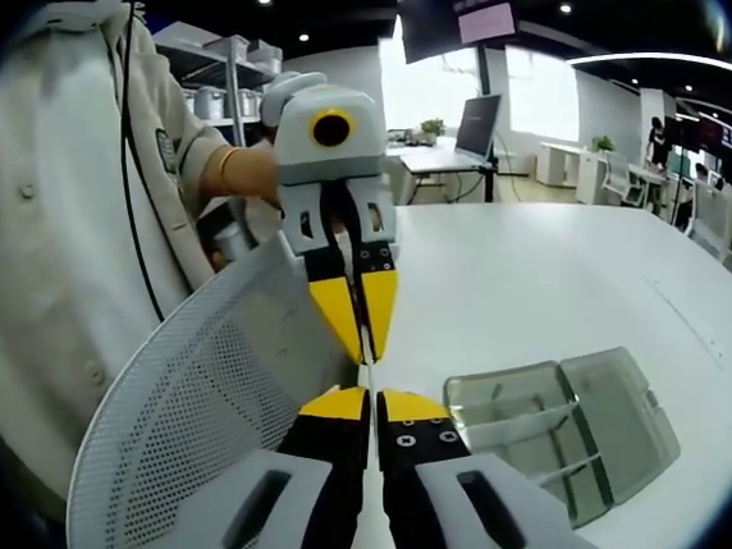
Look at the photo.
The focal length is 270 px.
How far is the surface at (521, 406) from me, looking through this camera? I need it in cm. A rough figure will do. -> 21 cm
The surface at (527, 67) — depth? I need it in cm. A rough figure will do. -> 308 cm
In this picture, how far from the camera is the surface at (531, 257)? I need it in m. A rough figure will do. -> 0.45 m
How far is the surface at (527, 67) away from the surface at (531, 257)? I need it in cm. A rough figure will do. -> 515 cm
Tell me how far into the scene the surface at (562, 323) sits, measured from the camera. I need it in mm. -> 295 mm
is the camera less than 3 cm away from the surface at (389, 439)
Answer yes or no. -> No
